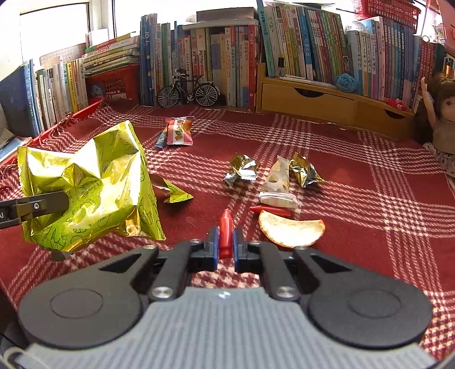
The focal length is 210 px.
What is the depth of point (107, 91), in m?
0.598
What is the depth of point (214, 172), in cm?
30.3
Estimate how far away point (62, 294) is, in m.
0.043
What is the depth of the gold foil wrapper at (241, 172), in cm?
27.5
